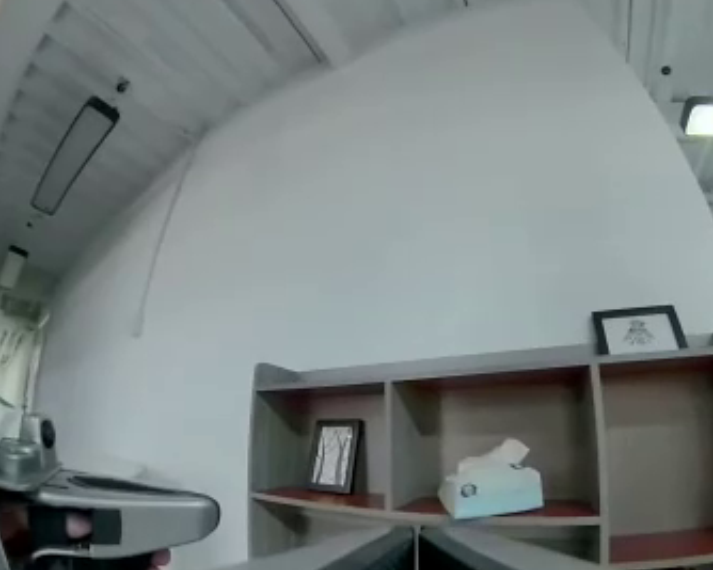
Operator: I want to know how far the point at <410, 421> is from the camera. Measure in millimetres. Tell me briefly.
Robot: It's roughly 520 mm from the lens.
Operator: Taking depth into account, what's the distance between the point at <180, 112> and the point at <338, 502>? Measure in millimetres. Tell me briefly.
Robot: I'd say 2229 mm.
Operator: Is the point at <180, 112> more remote from the camera than the point at <479, 314>?
Robot: yes
Operator: How far is the point at <338, 502> from me, looking through this camera? Measure in millimetres. Tell me briefly.
Robot: 454 mm.
Operator: In this picture, how far from the camera is the point at <415, 86>? Measure in millimetres. Tell me briefly.
Robot: Depth: 1043 mm.
Operator: distance the point at <647, 233> and the point at <410, 421>
Measure in millimetres. Tell me briefly.
Robot: My estimate is 590 mm.
Operator: What's the as-the-crow-flies distance from the point at <479, 314> to the point at <372, 355>? Measure in millimetres. Tell me briefly.
Robot: Estimated: 238 mm.
